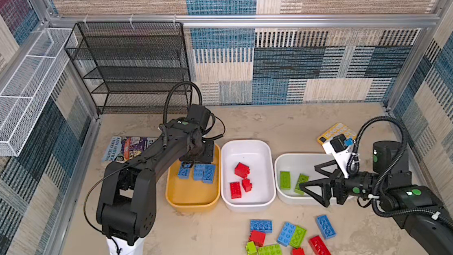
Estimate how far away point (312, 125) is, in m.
1.19
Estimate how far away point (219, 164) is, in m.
0.98
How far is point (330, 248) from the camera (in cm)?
87.0
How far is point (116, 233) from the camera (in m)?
0.58
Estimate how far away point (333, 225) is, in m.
0.92
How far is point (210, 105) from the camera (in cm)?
126.3
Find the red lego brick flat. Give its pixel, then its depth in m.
(236, 187), 0.979 m
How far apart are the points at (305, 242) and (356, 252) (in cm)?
14.4
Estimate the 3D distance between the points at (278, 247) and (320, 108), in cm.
59.6
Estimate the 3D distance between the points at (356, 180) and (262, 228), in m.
0.34
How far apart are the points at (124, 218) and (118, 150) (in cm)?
57.2
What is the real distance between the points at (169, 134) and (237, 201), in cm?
38.1
